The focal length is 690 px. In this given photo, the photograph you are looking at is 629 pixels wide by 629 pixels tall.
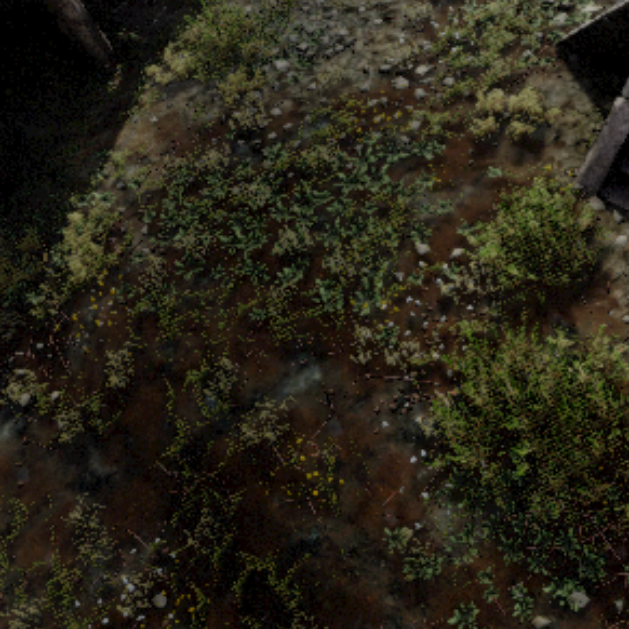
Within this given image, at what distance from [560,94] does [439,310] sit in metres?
3.25

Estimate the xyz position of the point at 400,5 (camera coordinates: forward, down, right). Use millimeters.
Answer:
(9564, -4471, 1267)

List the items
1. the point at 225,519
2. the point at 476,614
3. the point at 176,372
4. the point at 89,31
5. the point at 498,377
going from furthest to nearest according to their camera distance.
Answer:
the point at 89,31 → the point at 176,372 → the point at 225,519 → the point at 498,377 → the point at 476,614

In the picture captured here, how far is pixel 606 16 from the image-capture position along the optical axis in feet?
23.8

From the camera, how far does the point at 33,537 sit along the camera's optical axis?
7.58m

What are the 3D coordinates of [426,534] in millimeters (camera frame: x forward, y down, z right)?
(5971, 1854, 992)

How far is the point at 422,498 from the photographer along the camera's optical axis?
6.12m

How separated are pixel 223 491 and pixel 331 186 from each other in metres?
3.61

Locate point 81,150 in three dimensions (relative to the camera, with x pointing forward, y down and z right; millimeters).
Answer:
(9907, -2312, -3144)

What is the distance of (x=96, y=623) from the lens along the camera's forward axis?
23.1 feet

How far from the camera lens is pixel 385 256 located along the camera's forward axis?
7.50 m

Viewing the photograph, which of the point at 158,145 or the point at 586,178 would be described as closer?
the point at 586,178

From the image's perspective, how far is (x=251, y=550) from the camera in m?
6.73

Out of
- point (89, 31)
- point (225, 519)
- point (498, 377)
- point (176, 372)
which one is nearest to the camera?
point (498, 377)

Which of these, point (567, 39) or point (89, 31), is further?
point (89, 31)

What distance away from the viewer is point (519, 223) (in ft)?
21.5

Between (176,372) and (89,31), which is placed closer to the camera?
(176,372)

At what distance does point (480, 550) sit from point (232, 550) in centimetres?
241

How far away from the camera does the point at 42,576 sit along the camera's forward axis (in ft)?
24.2

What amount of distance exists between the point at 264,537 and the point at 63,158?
19.8 feet

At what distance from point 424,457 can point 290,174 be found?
3950 millimetres

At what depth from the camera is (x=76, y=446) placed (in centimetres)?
791

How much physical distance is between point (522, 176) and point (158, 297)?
4.34 metres
